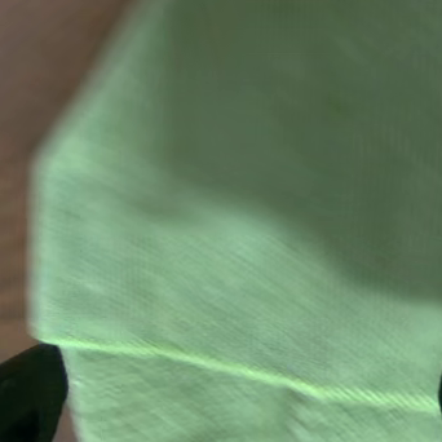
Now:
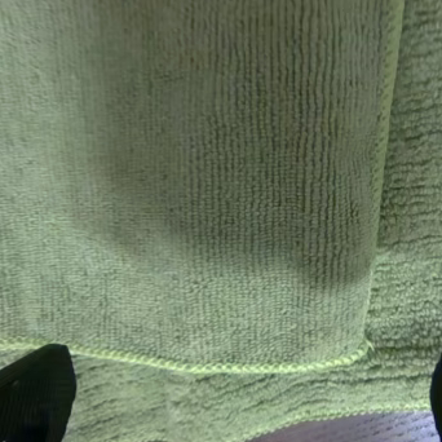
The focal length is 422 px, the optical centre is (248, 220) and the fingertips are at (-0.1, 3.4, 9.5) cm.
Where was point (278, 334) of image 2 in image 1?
[424, 367]
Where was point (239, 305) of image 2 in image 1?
[387, 333]
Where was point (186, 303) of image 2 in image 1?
[332, 326]
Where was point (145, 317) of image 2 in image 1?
[284, 336]
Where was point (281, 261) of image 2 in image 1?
[436, 292]
